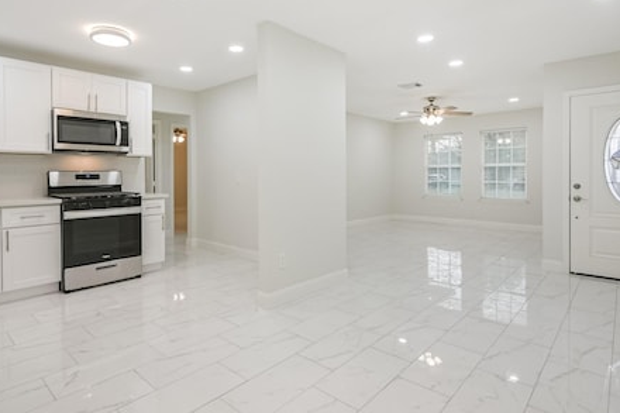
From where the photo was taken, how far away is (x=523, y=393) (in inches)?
87.1

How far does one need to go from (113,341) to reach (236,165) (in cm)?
303

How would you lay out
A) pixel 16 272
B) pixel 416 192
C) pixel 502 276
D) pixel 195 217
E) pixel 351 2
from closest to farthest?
pixel 351 2 < pixel 16 272 < pixel 502 276 < pixel 195 217 < pixel 416 192

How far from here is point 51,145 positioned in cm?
384

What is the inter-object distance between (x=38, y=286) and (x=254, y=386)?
287cm

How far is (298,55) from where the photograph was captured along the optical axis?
349 cm

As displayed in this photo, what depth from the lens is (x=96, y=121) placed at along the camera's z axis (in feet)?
13.3

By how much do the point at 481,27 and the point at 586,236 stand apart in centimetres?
280

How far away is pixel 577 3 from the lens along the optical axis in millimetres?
2908

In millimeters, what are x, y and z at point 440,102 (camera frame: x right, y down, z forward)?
(2520, -2053, 7022)

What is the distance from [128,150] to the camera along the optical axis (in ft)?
14.4

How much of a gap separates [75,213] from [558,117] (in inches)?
223

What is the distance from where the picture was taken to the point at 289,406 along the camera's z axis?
2.06 meters

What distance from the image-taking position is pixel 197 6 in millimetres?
2843

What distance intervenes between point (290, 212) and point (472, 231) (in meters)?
5.53

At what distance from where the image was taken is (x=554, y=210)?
4.64 meters

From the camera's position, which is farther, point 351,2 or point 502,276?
point 502,276

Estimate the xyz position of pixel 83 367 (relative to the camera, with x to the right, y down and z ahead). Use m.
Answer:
(-1.46, 1.02, 2.41)

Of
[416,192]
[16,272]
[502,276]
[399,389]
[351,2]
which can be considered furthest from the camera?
[416,192]

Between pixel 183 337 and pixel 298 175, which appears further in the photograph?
pixel 298 175

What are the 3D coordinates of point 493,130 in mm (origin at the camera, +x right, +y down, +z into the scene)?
(3999, -1698, 8000)

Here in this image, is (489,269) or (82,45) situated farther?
(489,269)

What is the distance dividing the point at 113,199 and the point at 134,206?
27 centimetres
